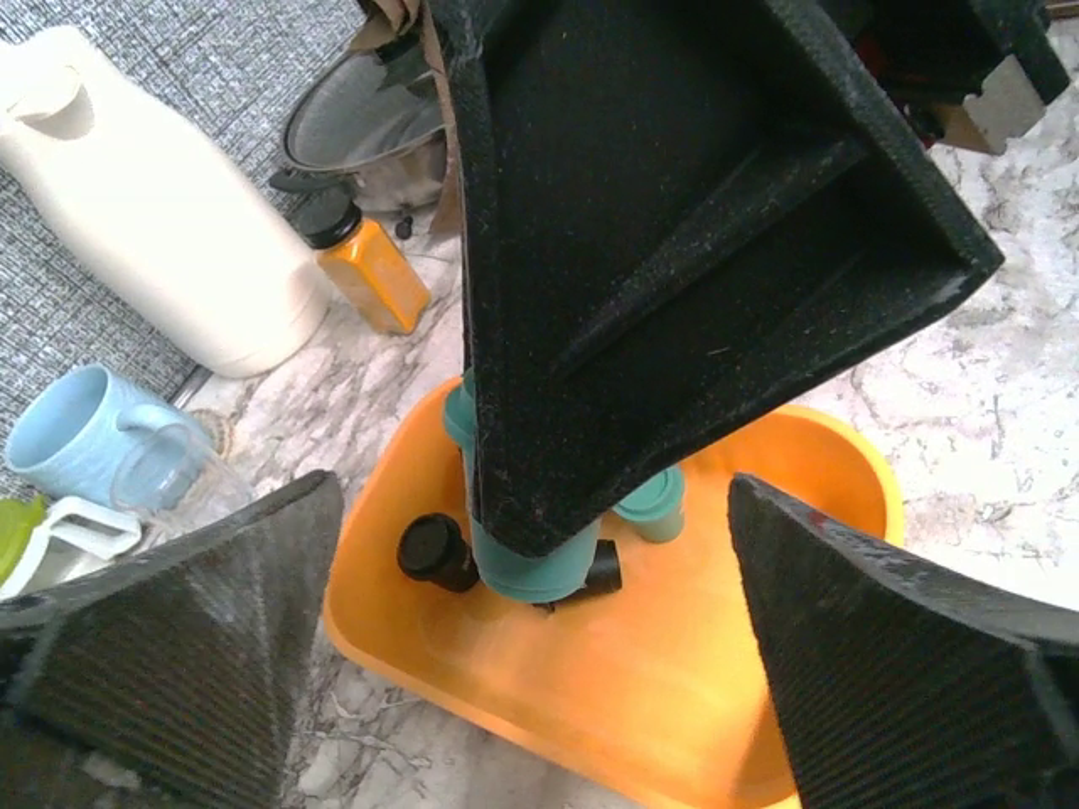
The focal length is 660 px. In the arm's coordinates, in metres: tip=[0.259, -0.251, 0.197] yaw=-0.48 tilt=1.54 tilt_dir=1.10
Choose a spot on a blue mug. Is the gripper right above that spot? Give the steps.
Blue mug: pixel (76, 447)
Where the gripper would land: (682, 693)
Gap right in the image ≈ -0.356 m
Gap up in the image ≈ 0.165 m
Image right, in the arm's axes = (cos(yaw), sin(yaw)) = (cos(-0.48), sin(-0.48)) = (0.887, -0.462)
Image up, in the arm's axes = (-sin(yaw), cos(yaw)) = (0.462, 0.887)
Move = gap right × image right + gap up × image up = -0.356 × (0.887, -0.462) + 0.165 × (0.462, 0.887) = (-0.240, 0.311) m
Goal = tip + move = (0.259, -0.251) + (-0.240, 0.311) = (0.019, 0.060) m
Length of the move = √((-0.240)² + 0.311²) = 0.393 m
Lined up (within 0.02 m)? 0.393 ≥ 0.02, so no
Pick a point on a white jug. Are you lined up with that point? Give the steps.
White jug: pixel (140, 194)
Where the gripper would land: (682, 693)
Gap right in the image ≈ -0.283 m
Gap up in the image ≈ 0.299 m
Image right, in the arm's axes = (cos(yaw), sin(yaw)) = (cos(-0.48), sin(-0.48)) = (0.887, -0.462)
Image up, in the arm's axes = (-sin(yaw), cos(yaw)) = (0.462, 0.887)
Move = gap right × image right + gap up × image up = -0.283 × (0.887, -0.462) + 0.299 × (0.462, 0.887) = (-0.113, 0.396) m
Goal = tip + move = (0.259, -0.251) + (-0.113, 0.396) = (0.146, 0.145) m
Length of the move = √((-0.113)² + 0.396²) = 0.412 m
Lined up (within 0.02 m)? 0.412 ≥ 0.02, so no
